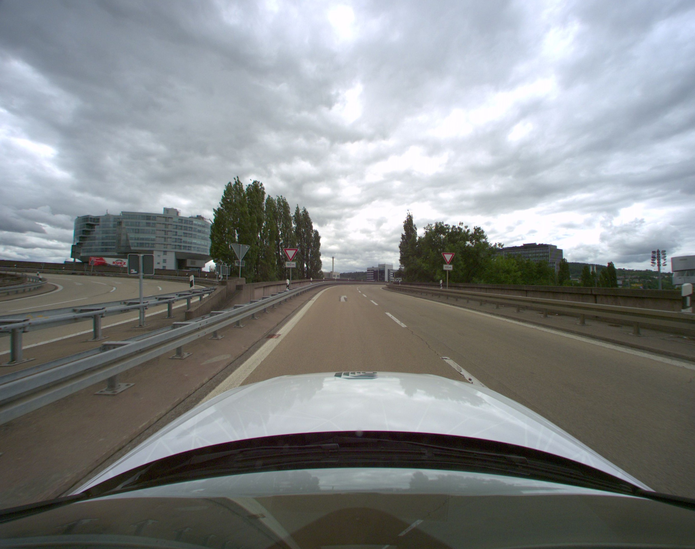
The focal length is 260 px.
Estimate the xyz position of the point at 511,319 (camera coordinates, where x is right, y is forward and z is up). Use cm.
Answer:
(535, 874, -153)

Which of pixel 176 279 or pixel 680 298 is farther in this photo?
pixel 176 279

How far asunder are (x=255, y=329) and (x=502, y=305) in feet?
35.3

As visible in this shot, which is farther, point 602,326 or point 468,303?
point 468,303

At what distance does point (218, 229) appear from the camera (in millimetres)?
33401

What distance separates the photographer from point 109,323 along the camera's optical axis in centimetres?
743

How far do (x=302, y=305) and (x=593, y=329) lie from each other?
1061 centimetres

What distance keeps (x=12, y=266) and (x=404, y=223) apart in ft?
275

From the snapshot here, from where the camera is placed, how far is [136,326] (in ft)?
20.4

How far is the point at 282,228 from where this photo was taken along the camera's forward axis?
165 ft

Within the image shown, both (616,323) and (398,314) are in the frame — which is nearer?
(616,323)

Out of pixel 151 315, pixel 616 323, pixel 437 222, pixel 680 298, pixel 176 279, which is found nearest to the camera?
pixel 680 298

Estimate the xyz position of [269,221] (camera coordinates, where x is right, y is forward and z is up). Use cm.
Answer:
(-1417, 4465, 872)

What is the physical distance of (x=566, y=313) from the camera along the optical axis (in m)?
9.06

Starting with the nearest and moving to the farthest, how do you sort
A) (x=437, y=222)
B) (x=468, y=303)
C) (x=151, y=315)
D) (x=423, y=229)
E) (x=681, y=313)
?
(x=681, y=313), (x=151, y=315), (x=468, y=303), (x=437, y=222), (x=423, y=229)

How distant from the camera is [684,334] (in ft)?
18.8

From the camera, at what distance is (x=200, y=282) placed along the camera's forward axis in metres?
35.7

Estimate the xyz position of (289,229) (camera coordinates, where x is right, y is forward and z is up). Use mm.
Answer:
(-12492, 51726, 8568)

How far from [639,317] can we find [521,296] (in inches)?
226

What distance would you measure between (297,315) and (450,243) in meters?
26.6

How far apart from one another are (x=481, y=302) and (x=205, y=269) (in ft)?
263

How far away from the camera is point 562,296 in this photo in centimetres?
922

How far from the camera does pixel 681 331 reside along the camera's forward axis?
6002 mm
